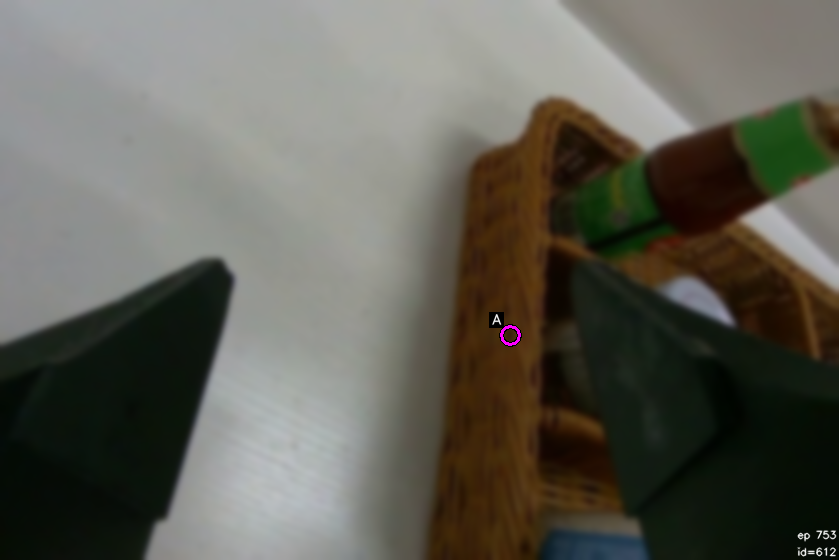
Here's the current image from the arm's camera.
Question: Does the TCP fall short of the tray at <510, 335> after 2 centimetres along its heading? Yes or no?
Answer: yes

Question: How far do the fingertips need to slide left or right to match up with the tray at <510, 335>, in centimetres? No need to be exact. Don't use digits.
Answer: right by five centimetres

